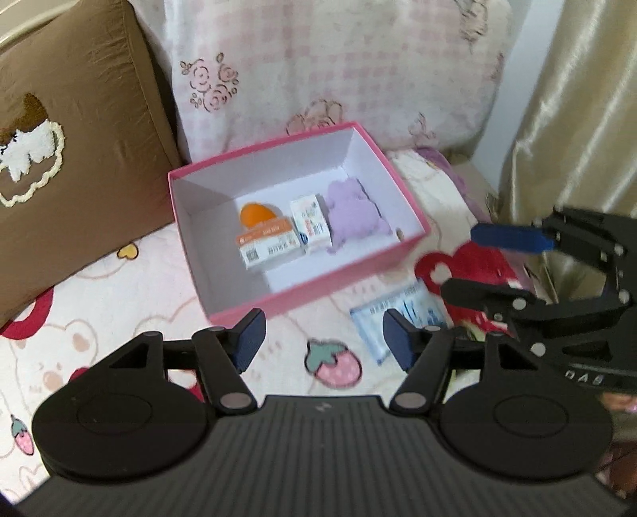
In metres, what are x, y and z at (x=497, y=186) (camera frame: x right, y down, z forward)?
(0.594, -0.200, 0.864)

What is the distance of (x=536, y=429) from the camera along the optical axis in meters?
0.041

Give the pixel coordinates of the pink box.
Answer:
(318, 292)

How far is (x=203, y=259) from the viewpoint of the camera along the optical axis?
41.0cm

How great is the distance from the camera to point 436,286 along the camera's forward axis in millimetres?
434

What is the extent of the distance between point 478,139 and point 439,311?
765mm

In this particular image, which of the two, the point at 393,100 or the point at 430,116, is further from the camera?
the point at 430,116

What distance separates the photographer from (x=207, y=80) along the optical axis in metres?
0.296

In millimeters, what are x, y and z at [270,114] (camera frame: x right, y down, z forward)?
(-69, -179, 374)

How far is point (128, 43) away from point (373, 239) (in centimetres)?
43.8

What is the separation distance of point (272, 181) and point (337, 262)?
0.167 m

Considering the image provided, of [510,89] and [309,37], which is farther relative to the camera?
[510,89]

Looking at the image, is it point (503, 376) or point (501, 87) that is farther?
point (501, 87)

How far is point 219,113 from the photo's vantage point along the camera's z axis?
1.102 feet

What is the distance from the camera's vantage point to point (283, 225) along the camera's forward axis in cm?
41.5

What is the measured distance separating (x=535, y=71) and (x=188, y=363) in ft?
3.240

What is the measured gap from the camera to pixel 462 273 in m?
0.445

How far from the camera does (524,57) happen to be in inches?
22.94
